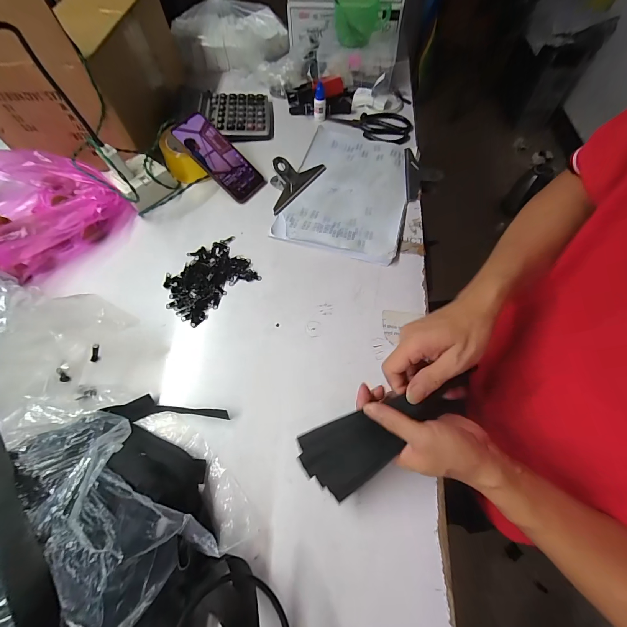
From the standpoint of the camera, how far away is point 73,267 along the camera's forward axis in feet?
1.62

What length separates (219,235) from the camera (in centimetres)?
51.1

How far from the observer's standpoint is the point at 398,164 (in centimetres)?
58.7

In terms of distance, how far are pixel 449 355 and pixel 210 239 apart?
1.347ft

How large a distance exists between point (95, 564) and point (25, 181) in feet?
2.10

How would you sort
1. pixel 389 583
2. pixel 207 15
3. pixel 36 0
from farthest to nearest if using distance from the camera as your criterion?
pixel 207 15 → pixel 36 0 → pixel 389 583

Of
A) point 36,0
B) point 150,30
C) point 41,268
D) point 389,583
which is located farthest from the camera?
point 150,30

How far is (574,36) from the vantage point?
1.54 metres

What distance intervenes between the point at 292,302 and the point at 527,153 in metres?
2.17

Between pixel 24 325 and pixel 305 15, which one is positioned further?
pixel 305 15

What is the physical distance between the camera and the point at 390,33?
0.73 metres

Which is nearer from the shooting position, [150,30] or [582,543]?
[582,543]

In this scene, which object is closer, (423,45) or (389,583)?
(389,583)

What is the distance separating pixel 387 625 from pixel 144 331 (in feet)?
1.44

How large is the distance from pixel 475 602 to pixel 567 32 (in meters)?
2.47

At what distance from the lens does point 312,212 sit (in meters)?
0.53

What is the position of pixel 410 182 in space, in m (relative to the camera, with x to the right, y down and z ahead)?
(0.182, -0.247, 0.567)

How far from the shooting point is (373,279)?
1.531 ft

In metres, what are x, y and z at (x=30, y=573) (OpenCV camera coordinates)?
(-0.214, 0.197, 0.228)

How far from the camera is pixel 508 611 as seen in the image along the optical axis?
819 millimetres

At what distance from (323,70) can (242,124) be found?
266 mm

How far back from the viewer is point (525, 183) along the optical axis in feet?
4.89

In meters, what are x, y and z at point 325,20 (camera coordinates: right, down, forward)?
(0.029, -0.722, 0.736)
